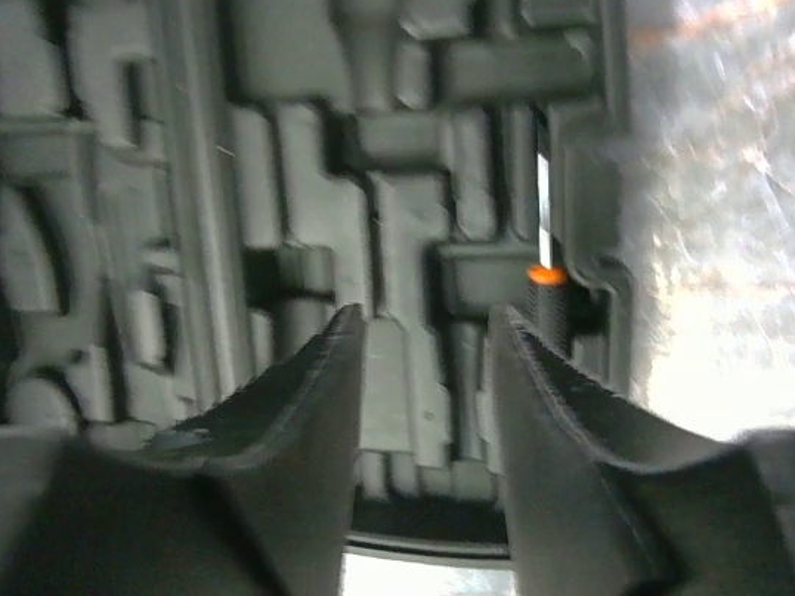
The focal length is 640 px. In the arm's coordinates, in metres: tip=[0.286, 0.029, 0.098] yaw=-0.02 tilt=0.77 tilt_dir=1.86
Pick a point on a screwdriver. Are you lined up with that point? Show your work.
Screwdriver: pixel (547, 289)
Going straight down, the gripper lands at: (489, 261)
Error right in the picture ≈ 0.020 m
Error up in the picture ≈ -0.008 m
Picture right, in the arm's axes = (cos(yaw), sin(yaw)) = (cos(-0.02), sin(-0.02)) = (1.000, -0.020)
Picture up, in the arm's axes = (-sin(yaw), cos(yaw)) = (0.020, 1.000)
Move = error right × picture right + error up × picture up = 0.020 × (1.000, -0.020) + (-0.008) × (0.020, 1.000) = (0.020, -0.008) m
New position = tip + move = (0.286, 0.029) + (0.020, -0.008) = (0.306, 0.021) m
Length of the move = √(0.020² + (-0.008)²) = 0.022 m
Lined up (within 0.02 m)? 0.022 ≥ 0.02, so no
